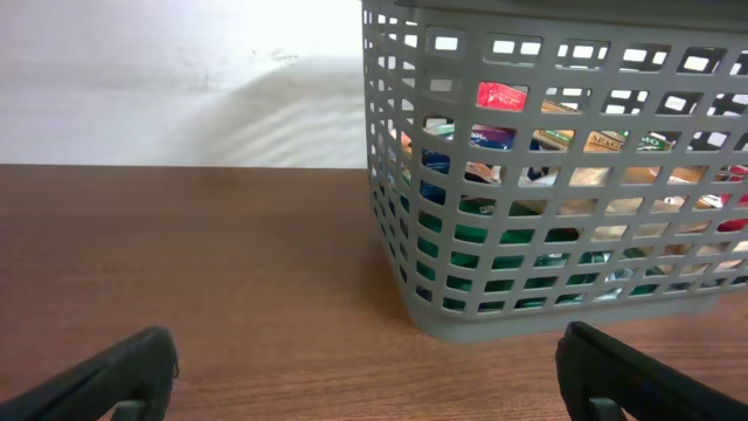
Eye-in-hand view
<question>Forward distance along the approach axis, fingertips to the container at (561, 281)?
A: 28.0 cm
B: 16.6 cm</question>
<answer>B: 16.6 cm</answer>
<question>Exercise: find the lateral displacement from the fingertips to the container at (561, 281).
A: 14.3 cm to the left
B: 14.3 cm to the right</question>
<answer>B: 14.3 cm to the right</answer>
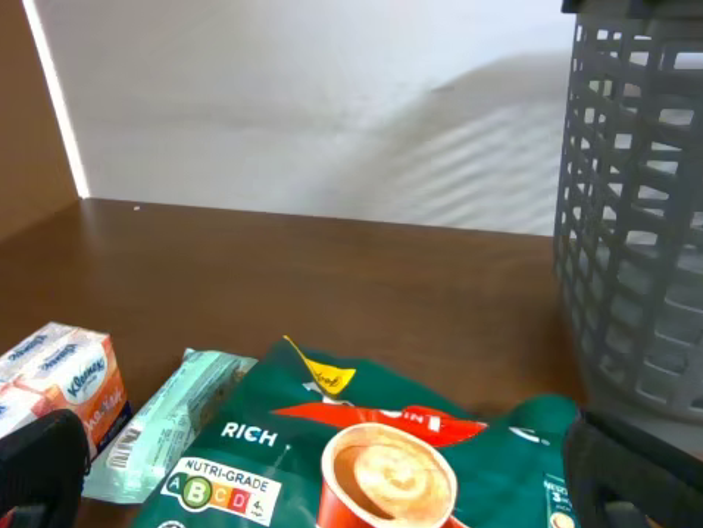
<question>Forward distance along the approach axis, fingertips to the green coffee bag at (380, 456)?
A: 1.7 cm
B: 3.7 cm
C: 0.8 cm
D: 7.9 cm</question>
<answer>D: 7.9 cm</answer>
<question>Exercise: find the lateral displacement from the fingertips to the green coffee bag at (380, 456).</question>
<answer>1.9 cm to the right.</answer>
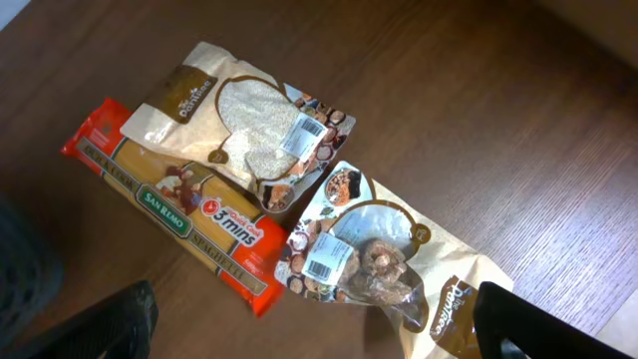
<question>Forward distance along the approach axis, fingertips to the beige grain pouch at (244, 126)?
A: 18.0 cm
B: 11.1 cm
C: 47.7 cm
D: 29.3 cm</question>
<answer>D: 29.3 cm</answer>
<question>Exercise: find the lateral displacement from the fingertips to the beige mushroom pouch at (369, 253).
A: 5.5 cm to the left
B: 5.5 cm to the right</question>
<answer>B: 5.5 cm to the right</answer>
